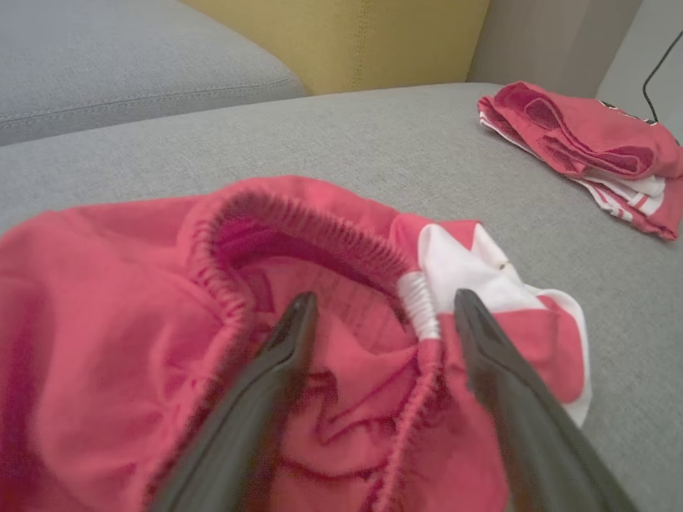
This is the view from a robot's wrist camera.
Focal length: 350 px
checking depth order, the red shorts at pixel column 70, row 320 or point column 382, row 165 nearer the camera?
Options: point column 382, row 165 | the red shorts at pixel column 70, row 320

the red shorts at pixel column 70, row 320

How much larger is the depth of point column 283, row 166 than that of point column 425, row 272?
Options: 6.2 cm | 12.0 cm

12.0 cm

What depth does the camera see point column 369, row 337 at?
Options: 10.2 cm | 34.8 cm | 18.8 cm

10.2 cm

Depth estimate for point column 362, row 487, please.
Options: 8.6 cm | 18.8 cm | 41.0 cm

8.6 cm

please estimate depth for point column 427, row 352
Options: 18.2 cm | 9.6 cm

9.6 cm

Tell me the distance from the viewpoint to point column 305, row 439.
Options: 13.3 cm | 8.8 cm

8.8 cm

